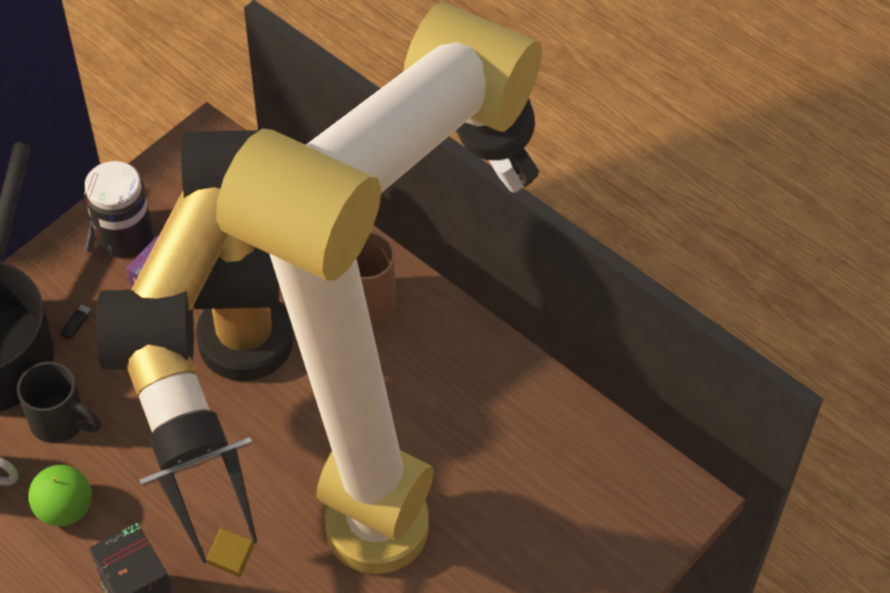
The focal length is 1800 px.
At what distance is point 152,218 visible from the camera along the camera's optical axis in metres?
2.387

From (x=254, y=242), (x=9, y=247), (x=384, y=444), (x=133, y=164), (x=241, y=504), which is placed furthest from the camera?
(x=9, y=247)

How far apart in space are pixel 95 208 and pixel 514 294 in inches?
22.63

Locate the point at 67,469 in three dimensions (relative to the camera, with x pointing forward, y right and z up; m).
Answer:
(2.106, -0.442, -0.202)

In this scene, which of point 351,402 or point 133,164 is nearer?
point 351,402

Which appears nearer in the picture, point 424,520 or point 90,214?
point 424,520

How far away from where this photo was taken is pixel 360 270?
2312 mm

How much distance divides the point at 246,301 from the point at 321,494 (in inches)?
10.05

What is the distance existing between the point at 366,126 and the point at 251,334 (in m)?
0.739

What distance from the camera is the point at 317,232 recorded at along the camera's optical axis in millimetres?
1412

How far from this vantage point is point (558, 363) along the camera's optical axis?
226.8 cm

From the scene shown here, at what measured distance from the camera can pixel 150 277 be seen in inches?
80.04

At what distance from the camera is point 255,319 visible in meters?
2.185

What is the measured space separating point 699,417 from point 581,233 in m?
0.288

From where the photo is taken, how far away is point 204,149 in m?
2.047

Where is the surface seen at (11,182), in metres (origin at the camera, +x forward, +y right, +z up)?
(2.273, -0.547, 0.143)

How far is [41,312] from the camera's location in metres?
2.187
